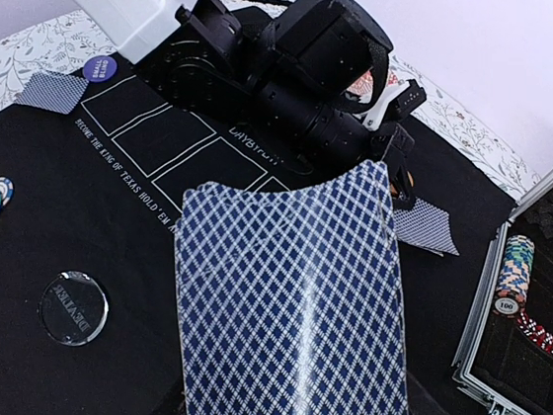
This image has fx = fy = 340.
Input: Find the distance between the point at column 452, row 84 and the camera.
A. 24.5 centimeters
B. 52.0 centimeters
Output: B.
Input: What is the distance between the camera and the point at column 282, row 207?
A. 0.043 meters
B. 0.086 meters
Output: B.
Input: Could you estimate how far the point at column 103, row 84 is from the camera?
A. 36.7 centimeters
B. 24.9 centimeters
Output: A.
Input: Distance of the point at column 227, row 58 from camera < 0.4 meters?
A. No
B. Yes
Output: B.
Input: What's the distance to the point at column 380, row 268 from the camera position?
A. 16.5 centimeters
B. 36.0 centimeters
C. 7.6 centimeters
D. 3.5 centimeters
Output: C.
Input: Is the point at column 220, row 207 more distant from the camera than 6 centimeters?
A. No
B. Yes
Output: B.
